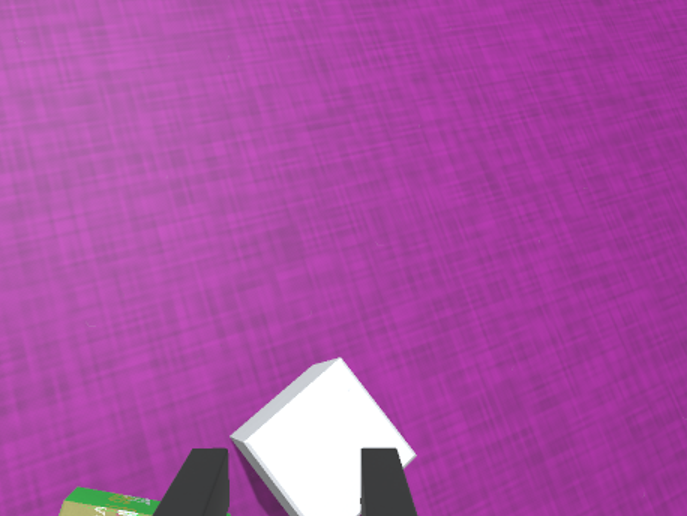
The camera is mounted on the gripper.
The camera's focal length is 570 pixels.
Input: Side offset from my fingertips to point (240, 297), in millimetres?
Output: Left: 39 millimetres.
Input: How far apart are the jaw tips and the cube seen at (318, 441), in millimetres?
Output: About 103 millimetres.
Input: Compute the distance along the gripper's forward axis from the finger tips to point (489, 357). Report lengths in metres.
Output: About 0.185 metres.
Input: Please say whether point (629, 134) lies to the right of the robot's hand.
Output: Yes.
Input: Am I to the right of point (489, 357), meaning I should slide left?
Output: No.
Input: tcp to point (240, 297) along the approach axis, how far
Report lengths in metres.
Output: About 0.160 metres.
